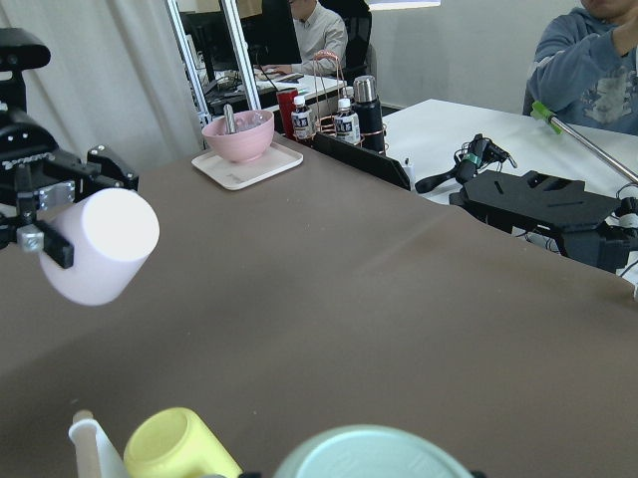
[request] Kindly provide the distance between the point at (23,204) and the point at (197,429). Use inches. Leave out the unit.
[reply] 10.5
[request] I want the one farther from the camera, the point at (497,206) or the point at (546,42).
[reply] point at (546,42)
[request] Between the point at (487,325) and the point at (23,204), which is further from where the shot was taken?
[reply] point at (487,325)
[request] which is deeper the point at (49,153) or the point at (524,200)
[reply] point at (524,200)
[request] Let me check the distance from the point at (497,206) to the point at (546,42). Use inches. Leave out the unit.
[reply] 35.4
